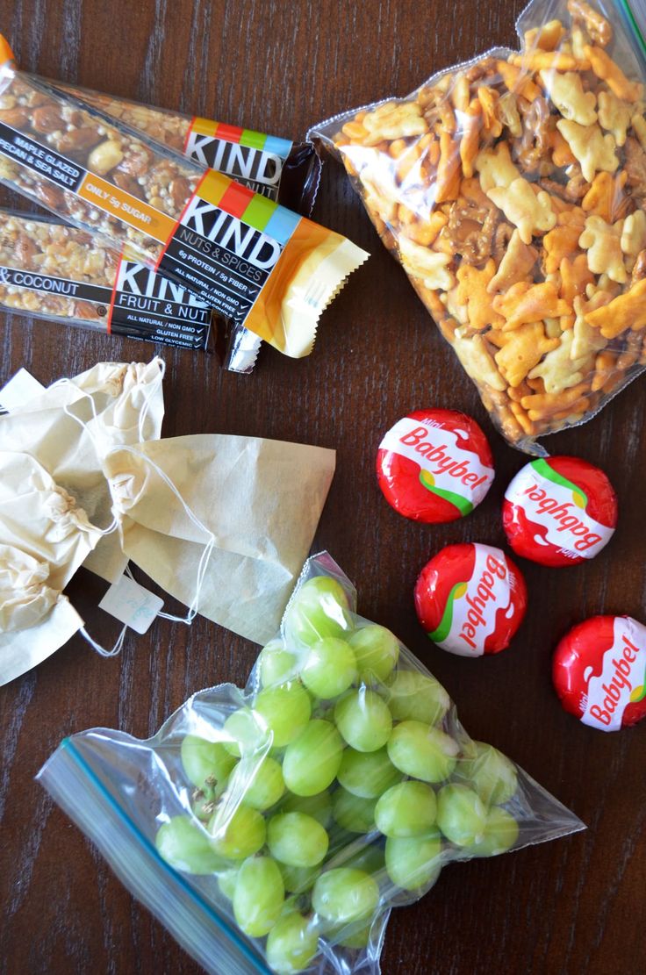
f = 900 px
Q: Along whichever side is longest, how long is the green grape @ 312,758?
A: 24 mm
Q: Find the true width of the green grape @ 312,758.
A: 17 mm
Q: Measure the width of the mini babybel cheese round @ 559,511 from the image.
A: 41 mm
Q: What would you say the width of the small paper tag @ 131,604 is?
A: 20 mm
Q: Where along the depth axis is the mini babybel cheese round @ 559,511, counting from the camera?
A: 315 mm
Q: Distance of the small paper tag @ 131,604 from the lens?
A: 329 mm
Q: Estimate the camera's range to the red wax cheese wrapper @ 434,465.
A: 316 mm
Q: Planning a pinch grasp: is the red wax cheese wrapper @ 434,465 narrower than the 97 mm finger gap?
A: Yes
